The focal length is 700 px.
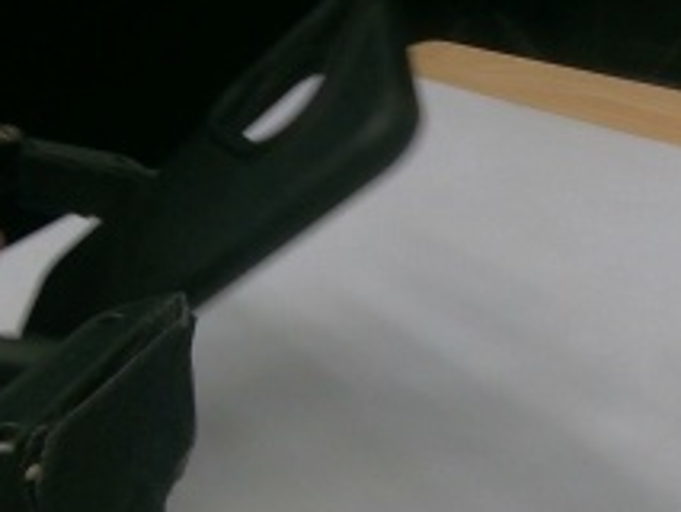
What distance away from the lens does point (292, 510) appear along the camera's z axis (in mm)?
284

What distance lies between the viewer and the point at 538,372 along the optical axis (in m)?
0.30

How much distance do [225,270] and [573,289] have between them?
211 mm

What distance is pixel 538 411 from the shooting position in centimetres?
28.8

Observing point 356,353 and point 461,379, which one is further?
point 356,353

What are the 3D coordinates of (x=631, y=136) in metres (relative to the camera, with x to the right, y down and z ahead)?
(0.187, -0.077, 0.432)

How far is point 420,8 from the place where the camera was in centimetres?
156.9

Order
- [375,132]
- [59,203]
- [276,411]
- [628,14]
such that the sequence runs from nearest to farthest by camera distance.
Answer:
[375,132], [59,203], [276,411], [628,14]

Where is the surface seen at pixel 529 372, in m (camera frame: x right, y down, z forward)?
(0.086, 0.053, 0.306)

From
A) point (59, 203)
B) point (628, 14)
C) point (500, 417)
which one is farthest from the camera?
point (628, 14)

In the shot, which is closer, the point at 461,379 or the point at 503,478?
the point at 503,478

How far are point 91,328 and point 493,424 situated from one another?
0.23 metres

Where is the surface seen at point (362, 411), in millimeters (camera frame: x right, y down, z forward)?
(11, 71, 315)

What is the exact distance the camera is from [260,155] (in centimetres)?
19.3

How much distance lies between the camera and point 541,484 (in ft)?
0.85

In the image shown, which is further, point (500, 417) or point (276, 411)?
point (276, 411)

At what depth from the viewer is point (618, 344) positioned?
30.4 centimetres

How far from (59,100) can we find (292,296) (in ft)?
2.62

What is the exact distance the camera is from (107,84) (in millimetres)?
1108

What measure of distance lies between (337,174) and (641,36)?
1.55 metres

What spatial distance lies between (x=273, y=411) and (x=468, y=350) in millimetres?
97

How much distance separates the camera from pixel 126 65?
1.12m
